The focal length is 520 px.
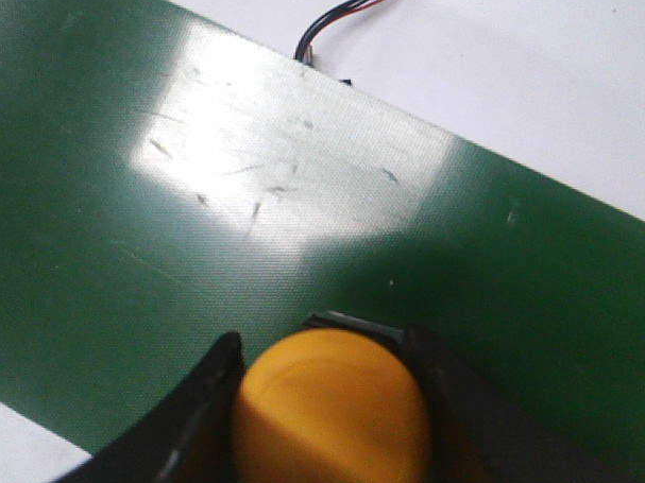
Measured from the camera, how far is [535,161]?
0.241 meters

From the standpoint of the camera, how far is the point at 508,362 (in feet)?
0.549

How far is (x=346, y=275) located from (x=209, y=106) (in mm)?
74

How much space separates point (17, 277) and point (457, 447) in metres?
0.161

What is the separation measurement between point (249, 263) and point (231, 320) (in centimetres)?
1.9

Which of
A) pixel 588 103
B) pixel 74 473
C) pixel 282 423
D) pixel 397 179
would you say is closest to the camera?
pixel 74 473

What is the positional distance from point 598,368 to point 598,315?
0.016 m

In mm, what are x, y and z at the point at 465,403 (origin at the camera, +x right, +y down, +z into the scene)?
(22, 25, 81)

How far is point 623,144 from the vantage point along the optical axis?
0.784ft

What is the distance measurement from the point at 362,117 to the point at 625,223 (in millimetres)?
89

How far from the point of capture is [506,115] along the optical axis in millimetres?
243

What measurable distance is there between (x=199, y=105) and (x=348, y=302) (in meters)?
0.083

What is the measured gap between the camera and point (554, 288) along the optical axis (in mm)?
167

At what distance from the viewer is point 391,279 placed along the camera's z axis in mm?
171

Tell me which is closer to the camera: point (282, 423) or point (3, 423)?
point (282, 423)

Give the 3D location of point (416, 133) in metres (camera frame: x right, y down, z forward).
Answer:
(0.031, -0.036, 0.171)

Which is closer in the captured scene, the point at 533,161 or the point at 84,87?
the point at 84,87

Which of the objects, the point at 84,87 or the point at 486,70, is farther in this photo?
the point at 486,70

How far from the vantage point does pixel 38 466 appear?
0.815 ft

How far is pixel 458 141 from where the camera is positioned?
0.170m

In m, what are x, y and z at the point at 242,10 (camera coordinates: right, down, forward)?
(-0.039, -0.112, 0.252)

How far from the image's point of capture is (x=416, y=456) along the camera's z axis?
0.088 metres

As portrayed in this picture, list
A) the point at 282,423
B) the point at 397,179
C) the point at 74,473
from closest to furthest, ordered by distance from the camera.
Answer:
the point at 74,473 < the point at 282,423 < the point at 397,179
